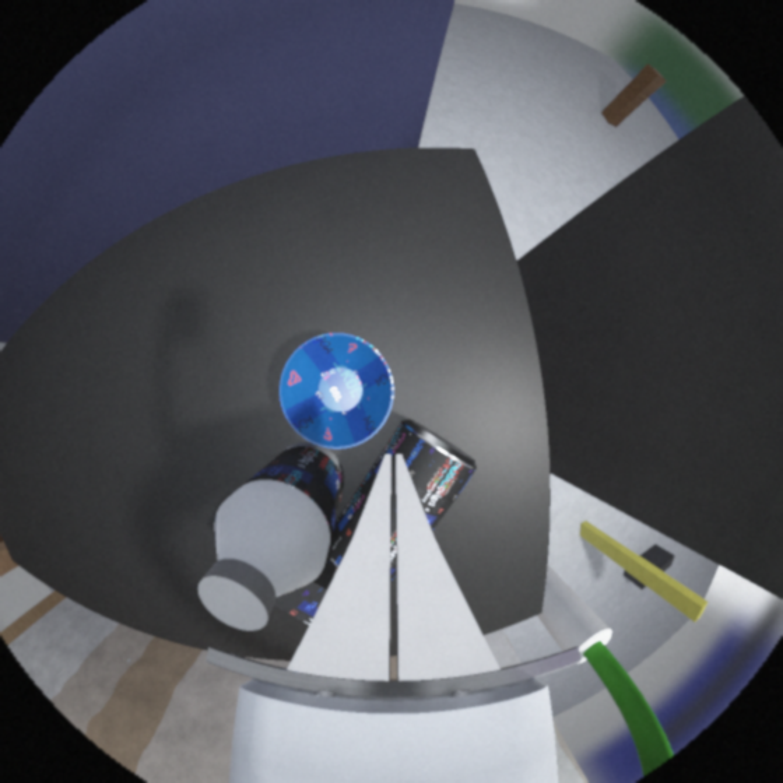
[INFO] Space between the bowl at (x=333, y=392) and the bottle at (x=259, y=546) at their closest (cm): 0.9 centimetres
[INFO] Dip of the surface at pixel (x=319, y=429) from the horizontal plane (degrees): 55 deg
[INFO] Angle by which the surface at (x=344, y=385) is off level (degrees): 0 deg
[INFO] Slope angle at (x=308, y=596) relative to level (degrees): 0 deg
